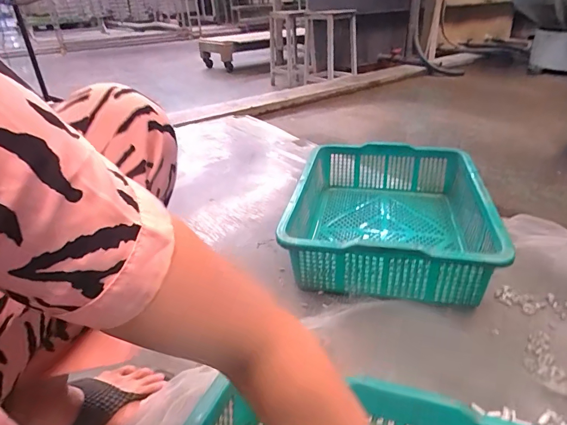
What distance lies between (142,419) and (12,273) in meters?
0.374

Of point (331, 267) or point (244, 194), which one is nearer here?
point (331, 267)

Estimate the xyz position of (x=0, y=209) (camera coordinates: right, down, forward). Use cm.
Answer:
(-10.5, -0.1, 14.3)

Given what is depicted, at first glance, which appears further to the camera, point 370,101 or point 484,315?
point 370,101

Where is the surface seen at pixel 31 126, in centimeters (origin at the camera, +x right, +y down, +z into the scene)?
(-9.7, -3.3, 14.8)

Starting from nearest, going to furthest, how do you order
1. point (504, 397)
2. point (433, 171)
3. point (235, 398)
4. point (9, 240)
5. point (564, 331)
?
point (9, 240), point (235, 398), point (504, 397), point (564, 331), point (433, 171)

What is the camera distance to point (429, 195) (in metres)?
1.011

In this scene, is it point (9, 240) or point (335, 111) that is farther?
point (335, 111)

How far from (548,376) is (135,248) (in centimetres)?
60.3

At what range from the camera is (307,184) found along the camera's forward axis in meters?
0.886

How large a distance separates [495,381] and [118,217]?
0.547 metres

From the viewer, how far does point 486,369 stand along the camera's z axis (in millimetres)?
537

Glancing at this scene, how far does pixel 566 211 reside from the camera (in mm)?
1286

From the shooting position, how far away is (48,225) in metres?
0.156

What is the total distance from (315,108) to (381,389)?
7.066 feet

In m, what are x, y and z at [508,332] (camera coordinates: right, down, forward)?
(0.357, 0.191, 0.612)

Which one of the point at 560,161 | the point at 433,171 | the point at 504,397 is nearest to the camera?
the point at 504,397

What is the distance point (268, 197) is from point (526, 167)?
43.44 inches

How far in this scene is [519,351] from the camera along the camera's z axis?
579 mm

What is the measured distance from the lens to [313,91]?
2.510 metres

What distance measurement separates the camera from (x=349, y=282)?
67.3cm

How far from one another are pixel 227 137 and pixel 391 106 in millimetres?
1221

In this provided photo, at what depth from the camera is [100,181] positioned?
175 mm
